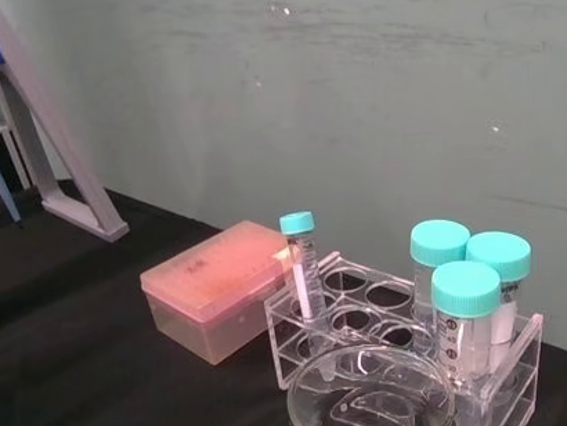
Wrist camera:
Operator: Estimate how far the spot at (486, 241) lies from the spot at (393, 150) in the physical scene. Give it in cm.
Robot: 48.7 cm
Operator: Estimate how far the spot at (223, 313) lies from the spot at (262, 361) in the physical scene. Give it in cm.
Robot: 4.8 cm
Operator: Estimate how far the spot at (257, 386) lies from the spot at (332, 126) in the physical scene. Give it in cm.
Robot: 51.2 cm
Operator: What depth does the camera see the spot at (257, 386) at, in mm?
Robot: 390 mm
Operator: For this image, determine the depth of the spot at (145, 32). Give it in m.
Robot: 1.050 m
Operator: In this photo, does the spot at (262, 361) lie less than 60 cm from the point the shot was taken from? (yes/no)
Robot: yes
